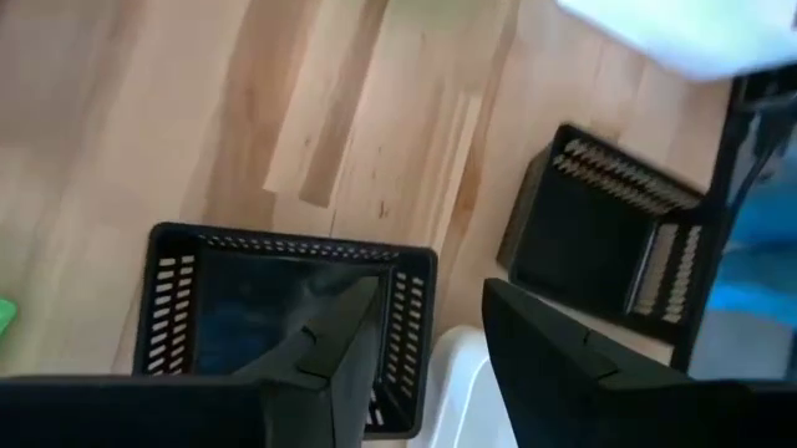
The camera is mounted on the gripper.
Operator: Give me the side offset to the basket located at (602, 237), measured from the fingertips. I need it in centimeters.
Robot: right by 15.3
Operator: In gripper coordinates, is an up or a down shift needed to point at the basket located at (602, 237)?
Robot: down
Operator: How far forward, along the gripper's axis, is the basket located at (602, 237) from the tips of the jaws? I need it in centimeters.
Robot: 21.1
